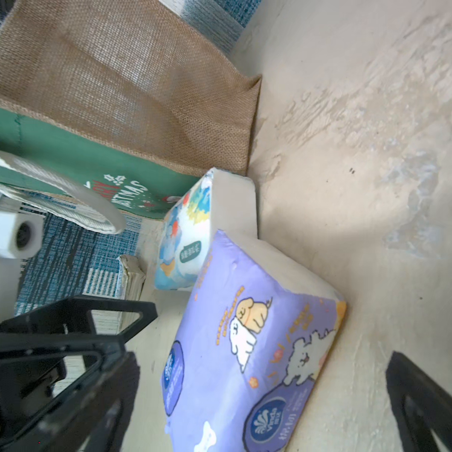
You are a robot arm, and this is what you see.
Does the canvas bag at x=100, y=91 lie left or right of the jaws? left
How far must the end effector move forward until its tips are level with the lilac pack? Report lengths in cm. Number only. 3.7
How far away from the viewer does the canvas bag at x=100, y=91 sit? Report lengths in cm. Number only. 23.9
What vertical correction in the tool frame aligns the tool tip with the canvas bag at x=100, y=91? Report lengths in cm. up by 8.5
